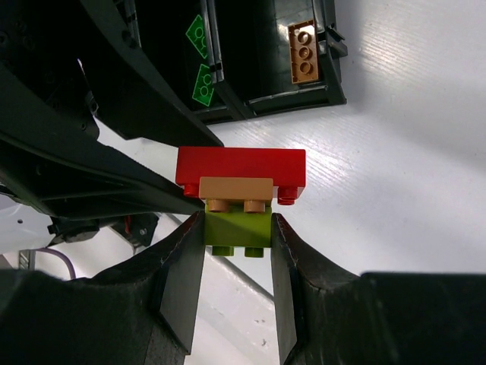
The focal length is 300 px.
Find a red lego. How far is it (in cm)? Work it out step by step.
Position in the image: (282, 165)
Opposite edges: (176, 172), (305, 177)
Span in the image = sqrt((305 - 176)^2 + (177 - 172)^2) = 129 px
Real span: about 6.3 cm
Distance from the camera = focal length * real span / span in the image = 300 * 6.3 / 129 = 14.7 cm
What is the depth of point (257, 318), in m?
0.45
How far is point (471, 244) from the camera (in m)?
0.29
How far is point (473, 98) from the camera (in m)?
0.27
